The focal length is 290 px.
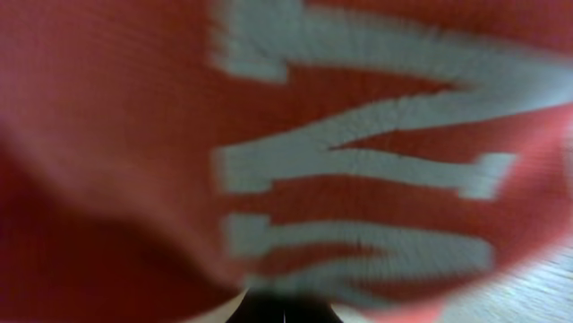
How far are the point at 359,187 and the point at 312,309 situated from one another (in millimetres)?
44

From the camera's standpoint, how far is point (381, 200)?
0.092 m

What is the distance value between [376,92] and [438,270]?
0.068m

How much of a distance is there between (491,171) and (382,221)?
3.5 cm

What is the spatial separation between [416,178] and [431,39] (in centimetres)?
4.0

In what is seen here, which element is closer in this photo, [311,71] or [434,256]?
[311,71]

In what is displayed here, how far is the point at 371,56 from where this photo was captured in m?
0.074

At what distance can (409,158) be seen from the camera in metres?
0.087

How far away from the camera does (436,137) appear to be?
84 millimetres

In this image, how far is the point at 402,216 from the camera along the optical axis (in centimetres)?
9.4

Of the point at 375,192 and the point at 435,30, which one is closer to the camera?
the point at 435,30

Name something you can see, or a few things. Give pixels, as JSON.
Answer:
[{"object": "shirt", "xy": [134, 135]}]

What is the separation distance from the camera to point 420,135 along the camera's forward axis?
0.084 m

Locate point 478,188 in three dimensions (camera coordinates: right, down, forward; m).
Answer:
(0.060, 0.009, 0.089)

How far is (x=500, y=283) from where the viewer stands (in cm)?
10.0

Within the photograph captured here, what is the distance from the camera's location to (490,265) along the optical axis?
3.85 inches

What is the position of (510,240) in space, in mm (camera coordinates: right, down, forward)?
(73, 26, 93)
